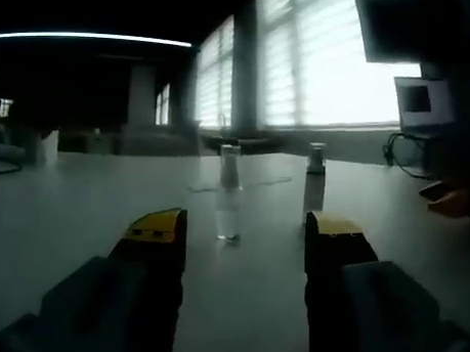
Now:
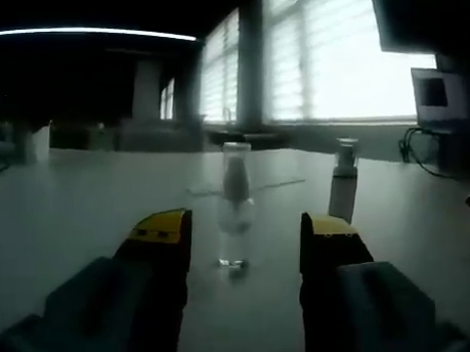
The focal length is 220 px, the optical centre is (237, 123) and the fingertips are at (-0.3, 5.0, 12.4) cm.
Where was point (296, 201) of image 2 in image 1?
[284, 197]
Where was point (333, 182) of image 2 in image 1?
[307, 178]
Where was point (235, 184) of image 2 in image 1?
[229, 179]
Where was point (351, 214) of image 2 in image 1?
[324, 204]
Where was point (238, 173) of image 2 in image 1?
[232, 169]
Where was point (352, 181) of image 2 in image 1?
[321, 177]
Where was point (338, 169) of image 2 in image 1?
[310, 167]
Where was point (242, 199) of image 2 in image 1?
[238, 189]
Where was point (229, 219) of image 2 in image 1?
[226, 211]
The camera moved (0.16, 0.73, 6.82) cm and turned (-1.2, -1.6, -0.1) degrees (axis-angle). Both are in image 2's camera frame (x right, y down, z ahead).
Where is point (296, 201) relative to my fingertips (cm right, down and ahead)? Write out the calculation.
Match in image 1: (284, 197)
Lens distortion: small
Corrected for the turn = (284, 197) rotated by (1.2, 1.6, 0.1) degrees = (290, 192)
Disparity in y = 192 − 201 = -9 px, too small to triangulate
Estimated depth ≈ 35.1 cm
Right of the camera ≈ 10.1 cm
Down from the camera ≈ 13.2 cm
From the fingertips = (right, down, depth) − fingertips = (10.1, 13.2, 35.1) − (-0.3, 5.0, 12.4) = (10.4, 8.2, 22.7) cm
If I closed now, would that point be between the fingertips? no
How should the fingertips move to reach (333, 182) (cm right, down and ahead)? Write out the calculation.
Match in image 1: (307, 178)
Lens distortion: too large to triangulate
Estimated depth ≈ 22.2 cm
Right of the camera ≈ 10.7 cm
Down from the camera ≈ 6.5 cm
From the fingertips = (right, down, depth) − fingertips = (10.7, 6.5, 22.2) − (-0.3, 5.0, 12.4) = (11.0, 1.5, 9.8) cm
If I closed now, would that point be between the fingertips? no
